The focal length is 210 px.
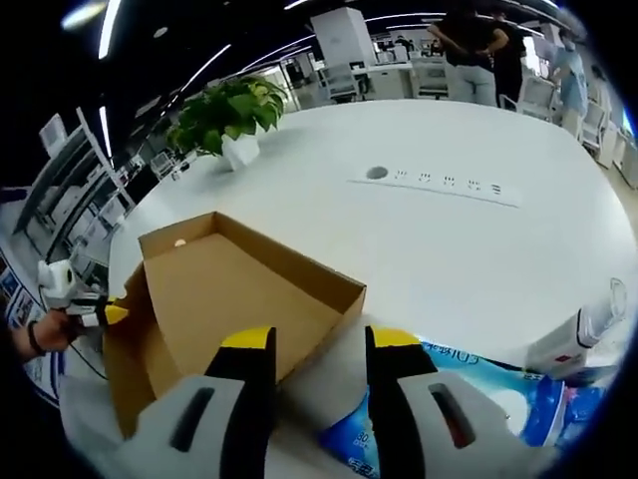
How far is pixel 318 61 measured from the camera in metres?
3.98

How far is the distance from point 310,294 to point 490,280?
19.4 centimetres

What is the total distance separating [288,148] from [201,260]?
436 mm

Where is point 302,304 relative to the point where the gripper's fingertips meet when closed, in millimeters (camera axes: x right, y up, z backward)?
(-28, -12, -70)

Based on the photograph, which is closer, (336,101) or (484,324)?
(484,324)

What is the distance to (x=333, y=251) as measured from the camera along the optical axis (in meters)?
0.26

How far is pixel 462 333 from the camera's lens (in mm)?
144

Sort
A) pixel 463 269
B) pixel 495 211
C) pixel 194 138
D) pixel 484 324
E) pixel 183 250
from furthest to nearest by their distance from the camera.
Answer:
pixel 194 138, pixel 183 250, pixel 495 211, pixel 463 269, pixel 484 324

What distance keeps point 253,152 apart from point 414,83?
2.75 metres

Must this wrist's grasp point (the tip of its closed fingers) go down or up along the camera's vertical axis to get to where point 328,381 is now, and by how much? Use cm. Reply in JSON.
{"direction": "down", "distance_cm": 7.6}

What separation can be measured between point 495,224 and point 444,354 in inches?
7.56

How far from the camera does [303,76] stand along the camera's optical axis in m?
4.43

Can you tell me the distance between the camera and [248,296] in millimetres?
207

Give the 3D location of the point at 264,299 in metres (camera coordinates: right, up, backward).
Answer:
(-0.056, -0.065, -0.204)

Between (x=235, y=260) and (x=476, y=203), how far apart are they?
34.3 cm

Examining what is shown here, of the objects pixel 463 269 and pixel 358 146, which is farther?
pixel 358 146

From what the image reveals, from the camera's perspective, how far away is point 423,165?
32.5 cm

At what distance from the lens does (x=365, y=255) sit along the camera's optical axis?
0.792 feet

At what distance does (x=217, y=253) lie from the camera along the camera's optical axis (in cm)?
28.2

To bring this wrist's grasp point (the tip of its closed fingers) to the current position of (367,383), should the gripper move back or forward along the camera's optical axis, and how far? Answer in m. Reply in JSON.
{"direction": "forward", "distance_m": 0.019}

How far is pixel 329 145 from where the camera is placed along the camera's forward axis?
0.50 m

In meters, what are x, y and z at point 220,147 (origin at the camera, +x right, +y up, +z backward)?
(-0.245, 0.220, -0.448)

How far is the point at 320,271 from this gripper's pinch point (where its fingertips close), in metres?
0.07

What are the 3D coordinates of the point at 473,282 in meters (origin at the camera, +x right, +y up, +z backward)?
(0.157, -0.048, -0.170)

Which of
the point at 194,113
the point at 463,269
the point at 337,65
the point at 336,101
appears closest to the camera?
the point at 463,269

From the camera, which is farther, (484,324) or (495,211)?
(495,211)

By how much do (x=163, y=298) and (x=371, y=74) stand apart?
121.47 inches
